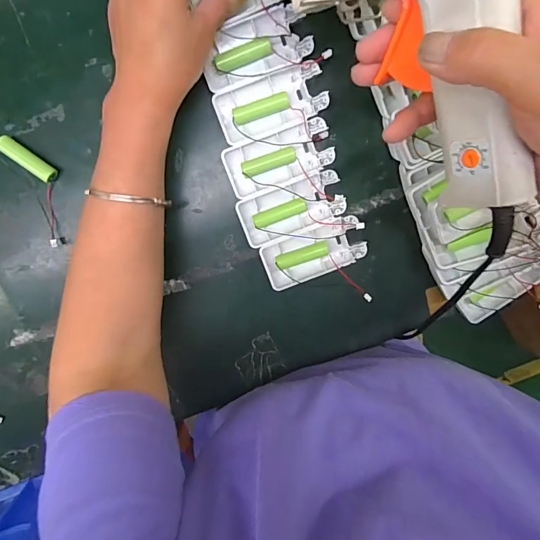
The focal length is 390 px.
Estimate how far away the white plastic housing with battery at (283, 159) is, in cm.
34.6
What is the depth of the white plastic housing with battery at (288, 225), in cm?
35.3
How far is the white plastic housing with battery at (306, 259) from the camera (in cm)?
36.4
